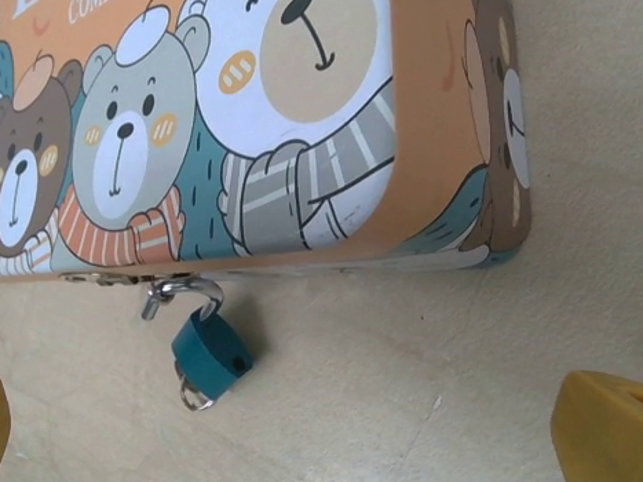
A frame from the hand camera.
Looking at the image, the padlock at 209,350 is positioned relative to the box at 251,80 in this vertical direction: down.
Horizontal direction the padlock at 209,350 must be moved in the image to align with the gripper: right.
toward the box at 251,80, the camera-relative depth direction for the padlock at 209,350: closer
